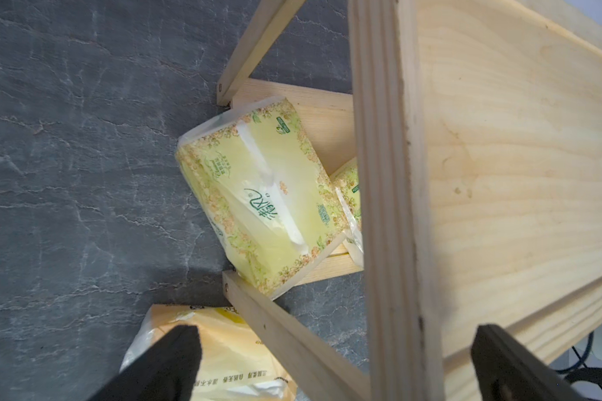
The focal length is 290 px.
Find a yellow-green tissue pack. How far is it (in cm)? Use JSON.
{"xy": [250, 165], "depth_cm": 22.1}
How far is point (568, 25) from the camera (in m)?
0.181
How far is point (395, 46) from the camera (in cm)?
8.1
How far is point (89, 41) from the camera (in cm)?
22.7
